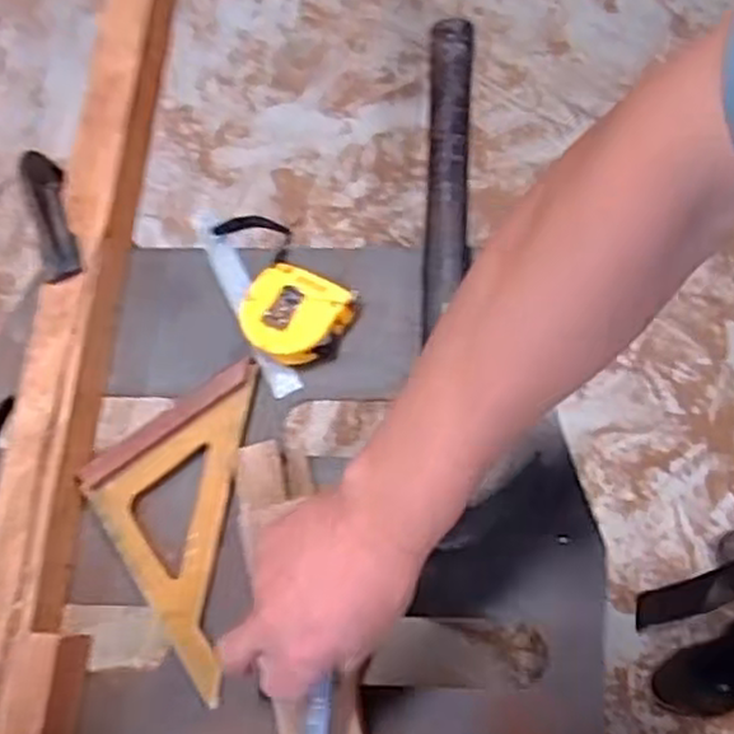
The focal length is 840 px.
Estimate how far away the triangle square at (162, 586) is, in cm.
57.4
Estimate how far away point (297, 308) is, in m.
0.594
